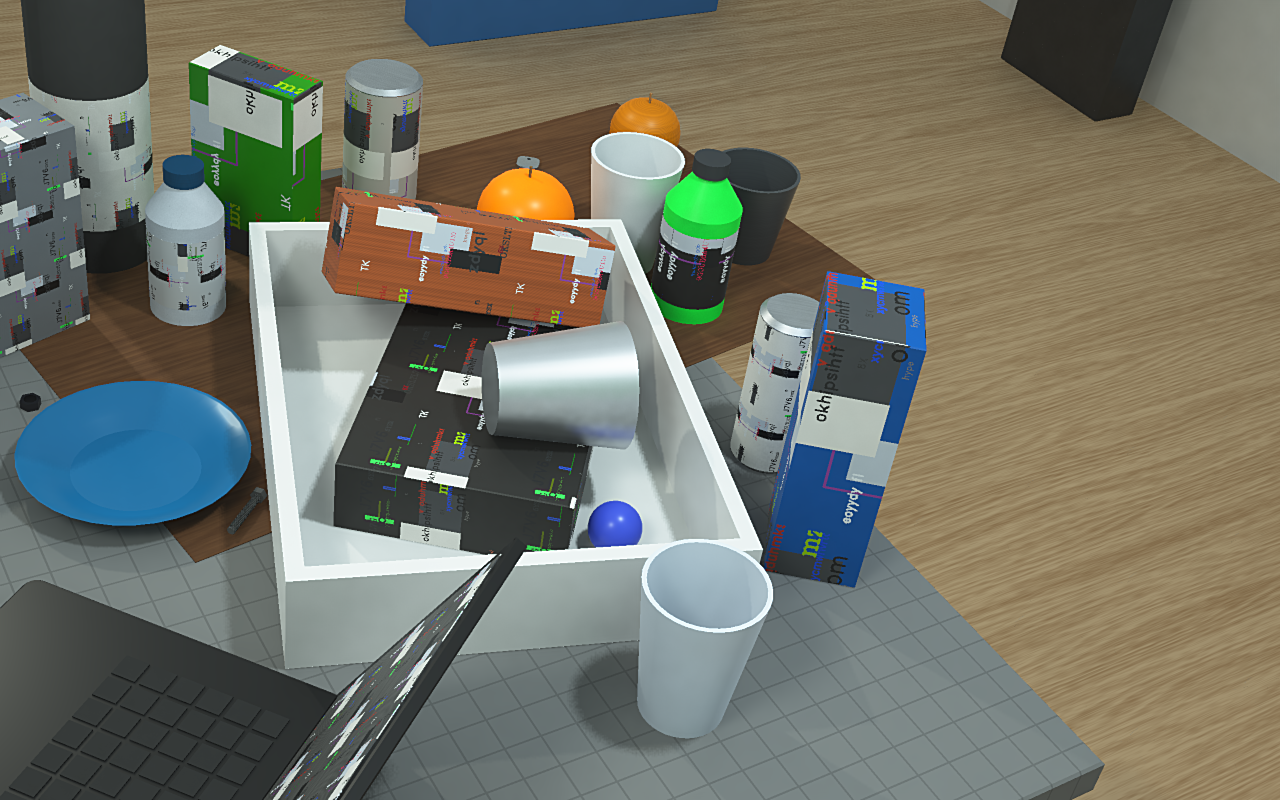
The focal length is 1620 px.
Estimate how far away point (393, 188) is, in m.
1.42
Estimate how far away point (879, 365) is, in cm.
102.0
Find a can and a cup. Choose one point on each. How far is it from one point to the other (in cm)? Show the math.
Can: pixel (382, 128), depth ≈ 137.9 cm
Cup: pixel (760, 204), depth ≈ 140.2 cm
Difference across the image ≈ 33.0 cm
Depth difference = 140.2 - 137.9 = 2.3 cm
Distance = √(difference across the image² + depth difference²) = √(33.0² + 2.3²) = 33.1 cm
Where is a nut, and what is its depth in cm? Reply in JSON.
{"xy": [30, 402], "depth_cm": 116.9}
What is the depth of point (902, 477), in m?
2.74
